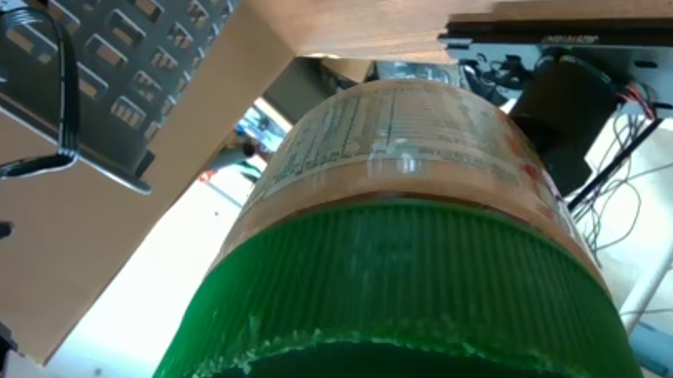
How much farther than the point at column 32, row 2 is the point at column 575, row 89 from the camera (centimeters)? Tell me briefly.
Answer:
8.3 cm, approximately.
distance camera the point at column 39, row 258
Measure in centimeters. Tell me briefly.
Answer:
76.7 cm.
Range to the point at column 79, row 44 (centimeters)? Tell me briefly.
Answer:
The camera is 38.4 cm from the point at column 79, row 44.
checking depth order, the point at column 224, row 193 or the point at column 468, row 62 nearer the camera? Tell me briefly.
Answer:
Going with the point at column 468, row 62.
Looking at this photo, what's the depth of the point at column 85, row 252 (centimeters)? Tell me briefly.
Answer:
80.1 cm, roughly.
